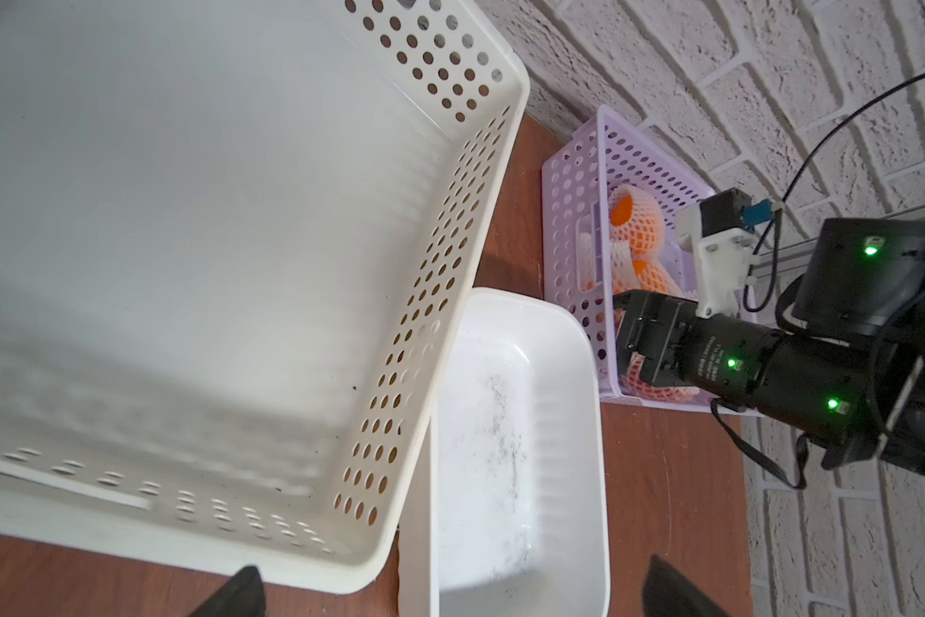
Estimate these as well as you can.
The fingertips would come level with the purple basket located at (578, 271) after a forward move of 287 millimetres.
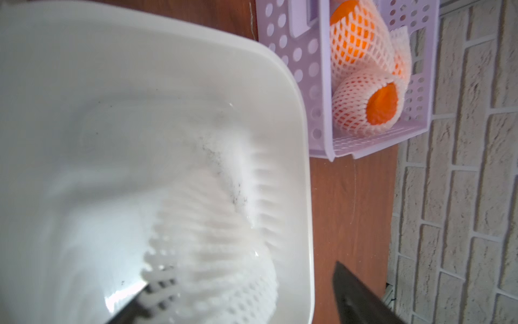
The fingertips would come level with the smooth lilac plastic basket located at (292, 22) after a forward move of 110 millimetres.
